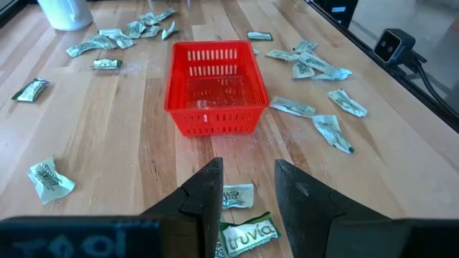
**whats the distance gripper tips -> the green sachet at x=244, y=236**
The distance from the fingertips to the green sachet at x=244, y=236 is 0.119 meters.

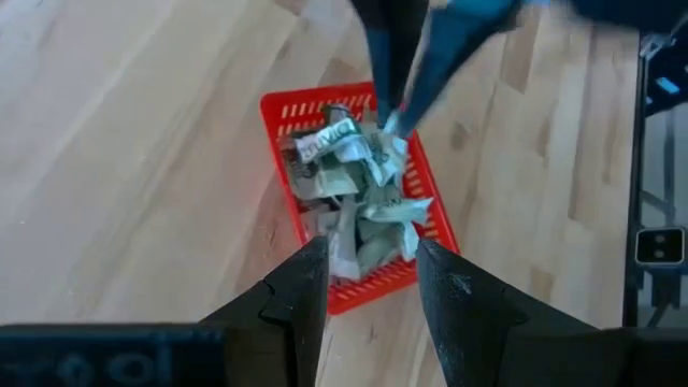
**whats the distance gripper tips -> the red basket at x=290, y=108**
The distance from the fingertips to the red basket at x=290, y=108 is 0.175 meters.

